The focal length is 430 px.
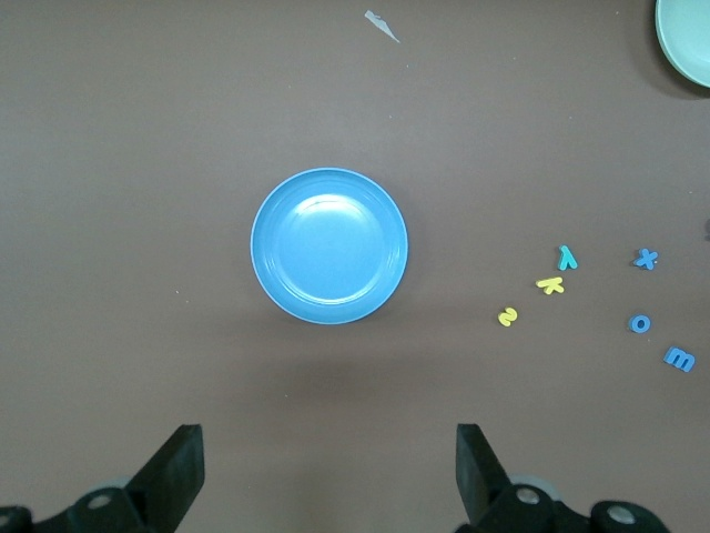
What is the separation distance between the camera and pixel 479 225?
0.564 meters

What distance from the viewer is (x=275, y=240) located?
0.551 metres

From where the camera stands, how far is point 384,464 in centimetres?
60.1

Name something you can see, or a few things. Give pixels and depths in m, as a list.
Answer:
- blue plate (330, 245): 0.558 m

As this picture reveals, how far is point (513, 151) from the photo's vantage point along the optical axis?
1.814ft

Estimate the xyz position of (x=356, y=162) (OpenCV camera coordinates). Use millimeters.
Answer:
(-2, -140, 551)

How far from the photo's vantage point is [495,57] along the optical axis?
0.538m

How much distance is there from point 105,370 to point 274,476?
0.898ft

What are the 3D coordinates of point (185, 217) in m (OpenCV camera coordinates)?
(-0.224, -0.071, 0.556)

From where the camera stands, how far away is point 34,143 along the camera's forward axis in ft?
1.776

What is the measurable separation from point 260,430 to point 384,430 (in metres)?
0.172

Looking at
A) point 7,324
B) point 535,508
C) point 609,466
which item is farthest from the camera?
point 609,466

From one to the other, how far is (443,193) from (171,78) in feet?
1.223

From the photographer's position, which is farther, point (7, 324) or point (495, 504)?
point (7, 324)

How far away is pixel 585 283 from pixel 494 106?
0.265 metres

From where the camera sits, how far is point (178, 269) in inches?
22.20

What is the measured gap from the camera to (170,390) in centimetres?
58.3

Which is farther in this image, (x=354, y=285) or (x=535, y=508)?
(x=354, y=285)
